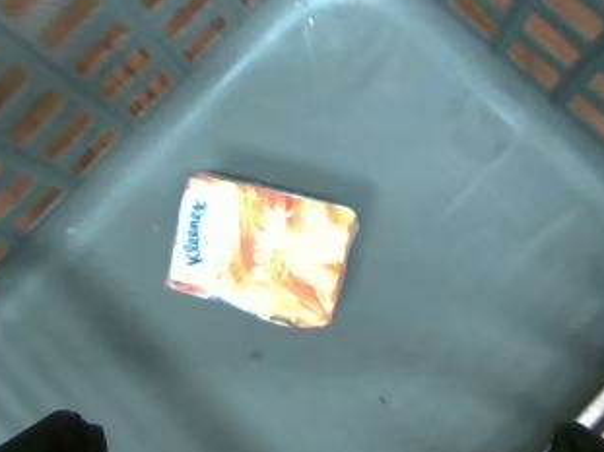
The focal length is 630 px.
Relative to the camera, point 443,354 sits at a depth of 28.5 cm.
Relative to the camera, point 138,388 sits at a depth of 29.8 cm.
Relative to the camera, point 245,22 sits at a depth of 29.9 cm.
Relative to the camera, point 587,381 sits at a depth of 27.1 cm.
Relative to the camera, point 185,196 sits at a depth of 27.9 cm.
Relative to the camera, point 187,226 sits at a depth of 27.6 cm.
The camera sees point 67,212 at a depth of 30.2 cm.
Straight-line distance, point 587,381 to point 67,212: 24.9 cm.
